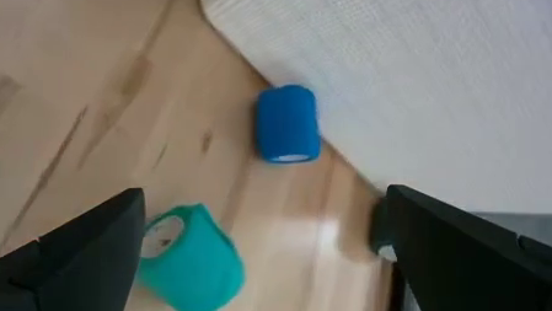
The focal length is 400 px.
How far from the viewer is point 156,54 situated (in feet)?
0.857

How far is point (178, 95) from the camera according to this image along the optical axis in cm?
27.1

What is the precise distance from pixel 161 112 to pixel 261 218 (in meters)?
0.115

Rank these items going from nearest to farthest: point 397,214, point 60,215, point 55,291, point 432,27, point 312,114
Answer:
point 55,291 → point 397,214 → point 60,215 → point 432,27 → point 312,114

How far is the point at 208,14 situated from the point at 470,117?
0.201 metres

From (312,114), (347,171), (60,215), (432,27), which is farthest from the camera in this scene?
(347,171)

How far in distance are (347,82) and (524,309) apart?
0.817ft

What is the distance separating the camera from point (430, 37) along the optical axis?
0.244 meters

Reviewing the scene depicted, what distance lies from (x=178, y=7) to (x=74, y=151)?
13.2 centimetres

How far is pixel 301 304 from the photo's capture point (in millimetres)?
336

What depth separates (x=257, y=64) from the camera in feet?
1.060

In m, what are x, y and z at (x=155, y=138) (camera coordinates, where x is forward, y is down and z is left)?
(0.252, -0.011, 0.078)

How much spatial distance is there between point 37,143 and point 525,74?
27.6 cm

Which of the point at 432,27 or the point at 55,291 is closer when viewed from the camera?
the point at 55,291

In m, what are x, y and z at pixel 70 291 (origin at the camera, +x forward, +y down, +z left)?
(0.065, 0.023, 0.034)

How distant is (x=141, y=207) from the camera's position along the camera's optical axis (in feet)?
0.329

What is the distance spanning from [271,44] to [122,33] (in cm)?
10.8

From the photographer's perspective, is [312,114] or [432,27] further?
[312,114]

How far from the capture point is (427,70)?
0.877 feet

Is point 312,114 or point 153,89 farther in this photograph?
point 312,114

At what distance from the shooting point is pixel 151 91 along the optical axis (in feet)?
0.836

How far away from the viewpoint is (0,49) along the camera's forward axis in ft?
0.623

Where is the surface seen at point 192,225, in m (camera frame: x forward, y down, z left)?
(0.215, 0.038, 0.046)
